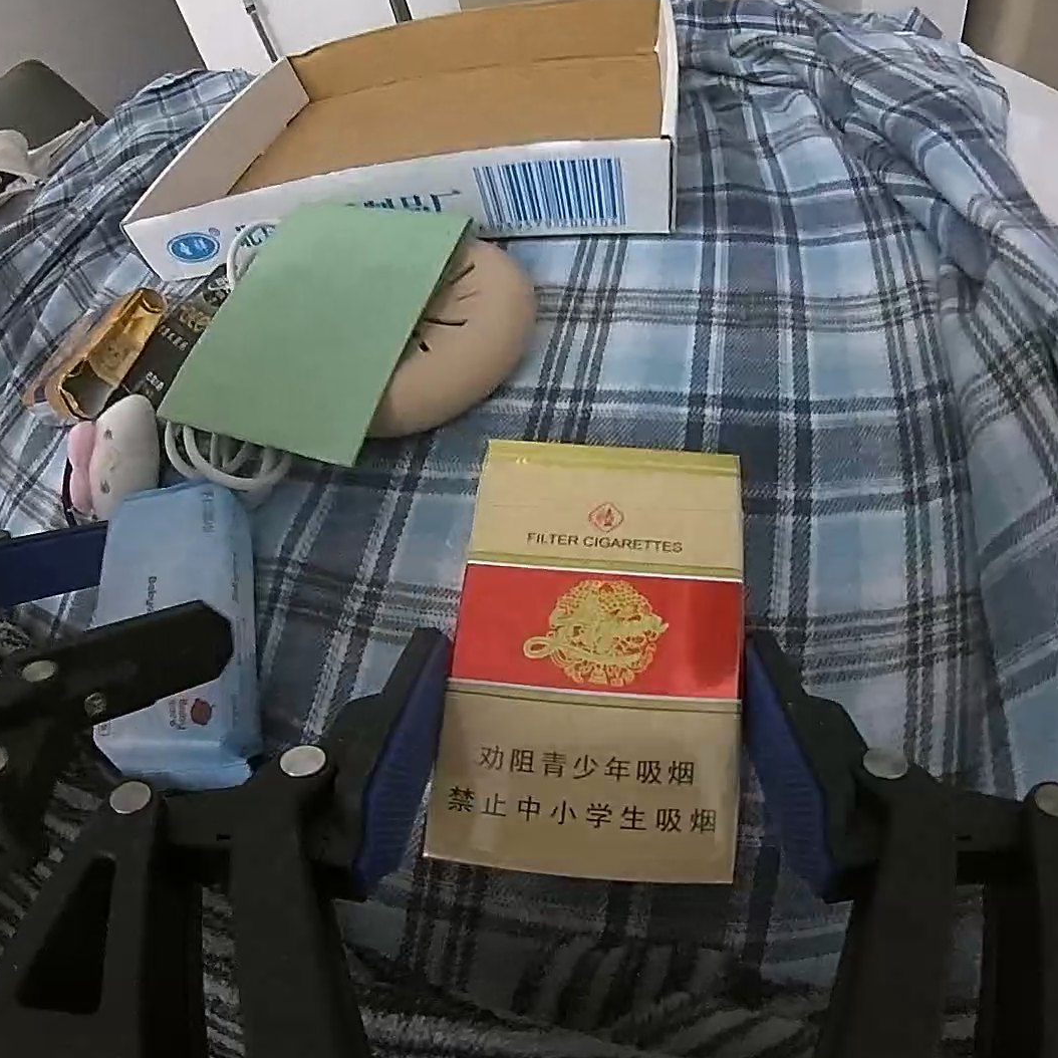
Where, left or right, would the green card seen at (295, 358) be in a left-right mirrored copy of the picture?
right
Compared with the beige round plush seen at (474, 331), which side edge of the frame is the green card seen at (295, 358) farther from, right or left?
right
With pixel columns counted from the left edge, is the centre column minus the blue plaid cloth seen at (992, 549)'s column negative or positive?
negative
